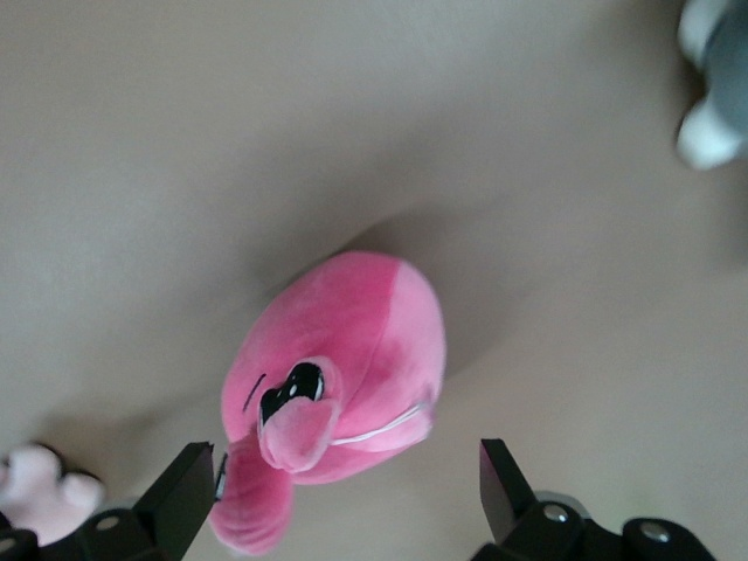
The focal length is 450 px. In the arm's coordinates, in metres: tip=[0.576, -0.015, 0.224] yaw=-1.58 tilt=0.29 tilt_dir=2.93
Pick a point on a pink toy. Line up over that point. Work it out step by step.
Pink toy: pixel (340, 364)
Spot straight below the gripper: (368, 300)
Offset right in the picture ≈ -0.013 m
Offset up in the picture ≈ -0.019 m
Picture right, in the arm's axes = (cos(yaw), sin(yaw)) = (cos(-1.58), sin(-1.58)) = (-0.009, -1.000)
Picture up, in the arm's axes = (-sin(yaw), cos(yaw)) = (1.000, -0.009)
Move = offset right × picture right + offset up × picture up = -0.013 × (-0.009, -1.000) + (-0.019) × (1.000, -0.009) = (-0.019, 0.013) m
New position = tip + move = (0.576, -0.015) + (-0.019, 0.013) = (0.557, -0.002) m
Distance to move = √((-0.019)² + 0.013²) = 0.023 m
Lined up already (within 0.02 m)? 0.023 ≥ 0.02, so no
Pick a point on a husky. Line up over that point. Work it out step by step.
Husky: pixel (715, 82)
Spot straight below the gripper: (368, 300)
Offset right in the picture ≈ 0.213 m
Offset up in the picture ≈ 0.124 m
Picture right, in the arm's axes = (cos(yaw), sin(yaw)) = (cos(-1.58), sin(-1.58)) = (-0.009, -1.000)
Picture up, in the arm's axes = (-sin(yaw), cos(yaw)) = (1.000, -0.009)
Move = offset right × picture right + offset up × picture up = 0.213 × (-0.009, -1.000) + 0.124 × (1.000, -0.009) = (0.122, -0.214) m
New position = tip + move = (0.576, -0.015) + (0.122, -0.214) = (0.698, -0.229) m
Distance to move = √(0.122² + (-0.214)²) = 0.246 m
Lined up already (within 0.02 m)? 0.246 ≥ 0.02, so no
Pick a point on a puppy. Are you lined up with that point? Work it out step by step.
Puppy: pixel (41, 492)
Spot straight below the gripper: (368, 300)
Offset right in the picture ≈ -0.326 m
Offset up in the picture ≈ -0.238 m
Picture right, in the arm's axes = (cos(yaw), sin(yaw)) = (cos(-1.58), sin(-1.58)) = (-0.009, -1.000)
Picture up, in the arm's axes = (-sin(yaw), cos(yaw)) = (1.000, -0.009)
Move = offset right × picture right + offset up × picture up = -0.326 × (-0.009, -1.000) + (-0.238) × (1.000, -0.009) = (-0.235, 0.328) m
New position = tip + move = (0.576, -0.015) + (-0.235, 0.328) = (0.341, 0.313) m
Distance to move = √((-0.235)² + 0.328²) = 0.403 m
Lined up (within 0.02 m)? 0.403 ≥ 0.02, so no
